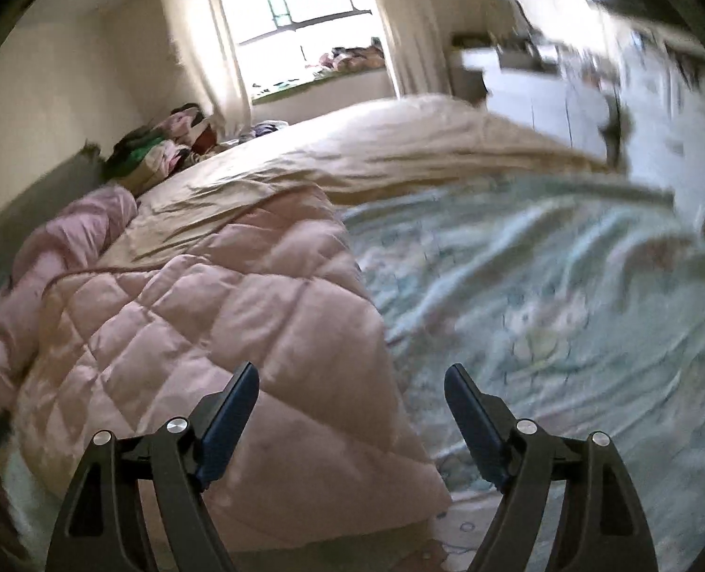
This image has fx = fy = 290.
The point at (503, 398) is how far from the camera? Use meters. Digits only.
0.162

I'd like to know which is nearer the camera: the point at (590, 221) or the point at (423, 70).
point at (590, 221)

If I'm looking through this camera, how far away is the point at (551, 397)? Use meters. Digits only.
0.148

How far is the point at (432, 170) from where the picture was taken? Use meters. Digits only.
0.430

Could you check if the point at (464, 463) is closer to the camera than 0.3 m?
Yes

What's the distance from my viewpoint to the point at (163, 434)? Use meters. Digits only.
0.062

